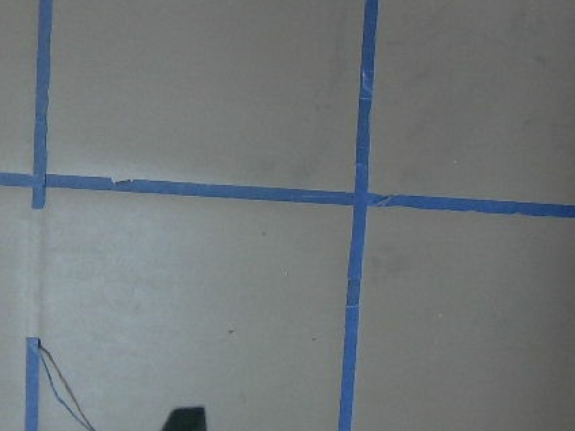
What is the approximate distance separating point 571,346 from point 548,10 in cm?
26.2

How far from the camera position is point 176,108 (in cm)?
48.8

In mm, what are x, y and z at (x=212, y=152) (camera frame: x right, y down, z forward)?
(-57, -48, 490)

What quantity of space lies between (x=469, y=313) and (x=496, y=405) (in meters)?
0.079

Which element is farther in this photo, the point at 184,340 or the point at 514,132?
the point at 184,340

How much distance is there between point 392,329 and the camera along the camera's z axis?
495 mm

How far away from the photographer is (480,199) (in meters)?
0.478

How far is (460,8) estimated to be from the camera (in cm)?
46.2

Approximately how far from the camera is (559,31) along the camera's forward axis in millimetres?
458

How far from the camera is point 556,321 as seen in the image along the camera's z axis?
48.4 cm

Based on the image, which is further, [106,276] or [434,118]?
[106,276]

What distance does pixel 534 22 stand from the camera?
45.9 centimetres

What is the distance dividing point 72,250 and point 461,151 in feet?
1.015

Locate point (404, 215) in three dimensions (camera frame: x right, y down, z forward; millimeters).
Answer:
(90, 0, 484)

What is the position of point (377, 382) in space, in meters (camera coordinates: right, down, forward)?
(0.071, 0.132, 0.501)

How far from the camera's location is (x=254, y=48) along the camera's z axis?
47.8 cm

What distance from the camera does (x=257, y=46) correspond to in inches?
18.81

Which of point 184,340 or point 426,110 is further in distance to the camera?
point 184,340

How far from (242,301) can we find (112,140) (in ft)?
0.519

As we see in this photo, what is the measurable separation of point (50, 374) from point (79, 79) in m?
0.231

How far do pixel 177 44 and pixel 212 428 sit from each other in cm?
30.1
